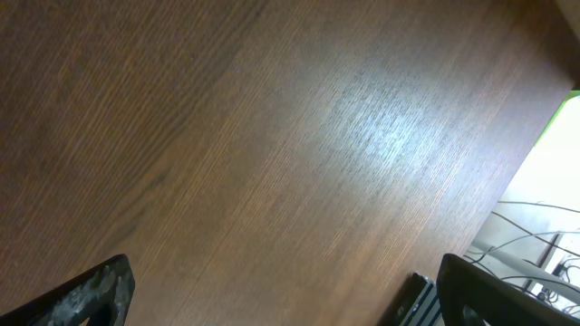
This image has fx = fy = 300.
Operator: How far does the camera sit from the surface at [337, 119] in millimeters? Answer in JSON.
Robot: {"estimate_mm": 285}
Operator: how far away is the surface at [209, 44] from the camera in this shot
(Unit: millimeters) Answer in JSON.
Robot: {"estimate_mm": 233}
Operator: In this photo, does the surface at [58, 43] lie less than 100 mm from the point the shot was taken from? Answer in JSON.
Robot: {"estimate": false}
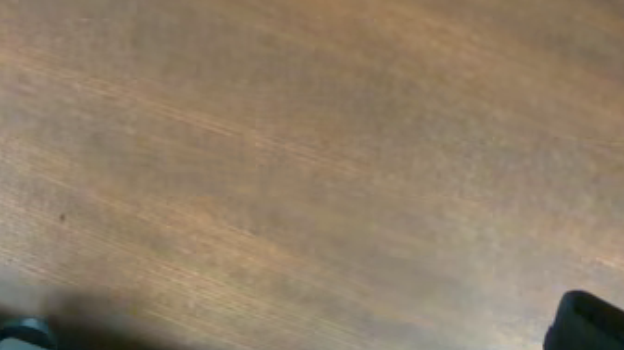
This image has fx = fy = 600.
Operator: How far does the camera sit from the surface at [478, 187] in millimeters? Answer in JSON.
Robot: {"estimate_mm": 396}
Operator: how far away is the surface at [149, 275] from the camera in this shot
(Unit: millimeters) Answer in JSON.
Robot: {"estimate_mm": 358}
Operator: In this photo, does the surface at [423, 152] lie less than 900 mm from the point the shot was taken from? Answer in JSON.
Robot: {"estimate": true}
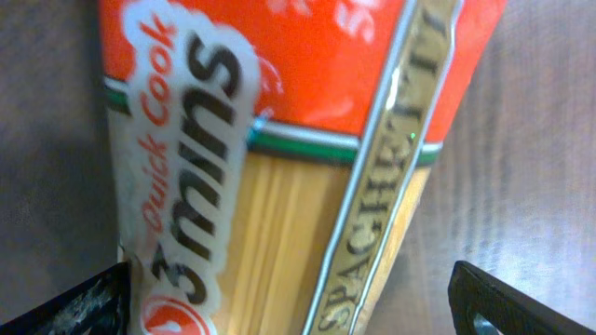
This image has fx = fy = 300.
Operator: How far does the camera sit from the surface at [451, 260] in millimeters? Answer in JSON.
Robot: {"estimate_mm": 112}
Operator: how far away is the surface at [71, 35] from the camera in this shot
(Unit: millimeters) Answer in JSON.
Robot: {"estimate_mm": 74}
Operator: In this photo, does the surface at [227, 147] lie less than 41 mm from the point the shot was taken from? Answer in JSON.
Robot: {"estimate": false}
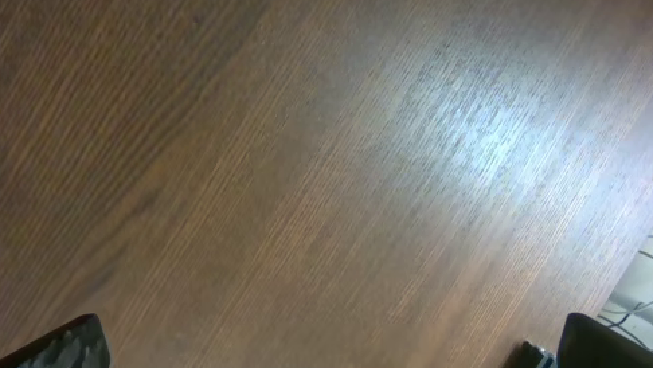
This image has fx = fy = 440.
Operator: How far does the camera sit from the surface at [67, 313] in millimeters? Answer in JSON.
Robot: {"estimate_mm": 250}
Operator: how far away is the surface at [45, 234] from the camera in this shot
(Unit: millimeters) Answer in JSON.
Robot: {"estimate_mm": 236}
Operator: In this photo, does the surface at [82, 293] lie less than 600 mm from the point the shot was taken from? Answer in JSON.
Robot: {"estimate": true}
